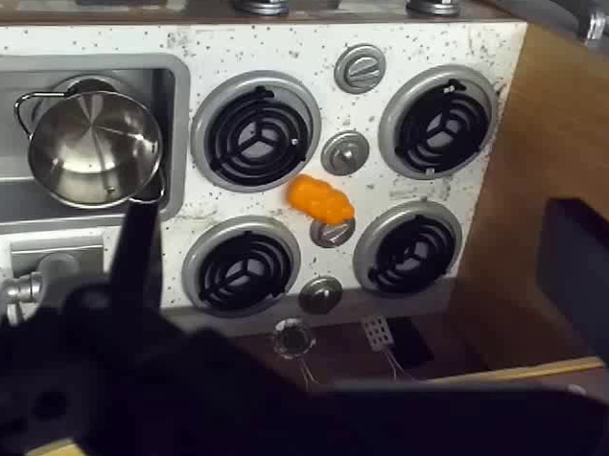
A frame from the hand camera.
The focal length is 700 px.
Input: Would a ruler show the metal knob at (361, 63) as wider than 0.9 inches?
Output: Yes.
Input: Ignore everything else; how wide is the burner at (258, 116) in inches? Digits only.
Output: 4.9
Input: From the camera, how far is the metal knob at (361, 63) in inches? Digits only.
Output: 27.0
